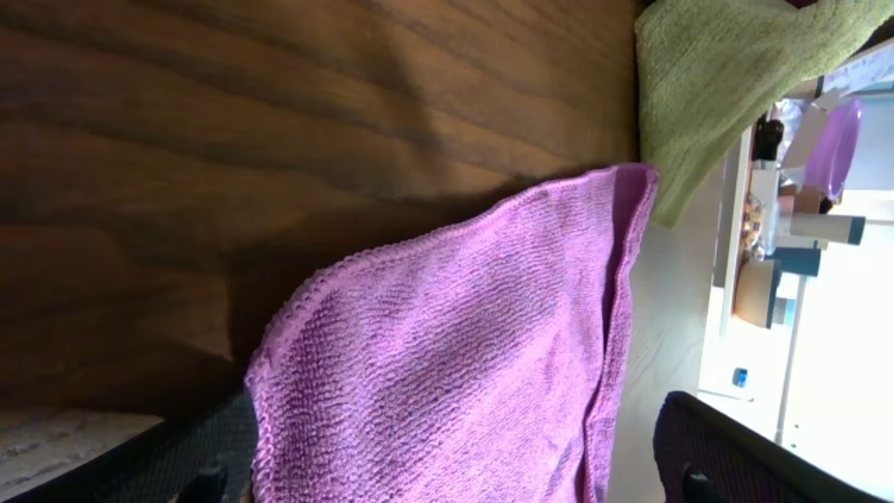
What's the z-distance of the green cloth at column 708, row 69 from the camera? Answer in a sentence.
The camera is 0.263 metres from the green cloth at column 708, row 69.

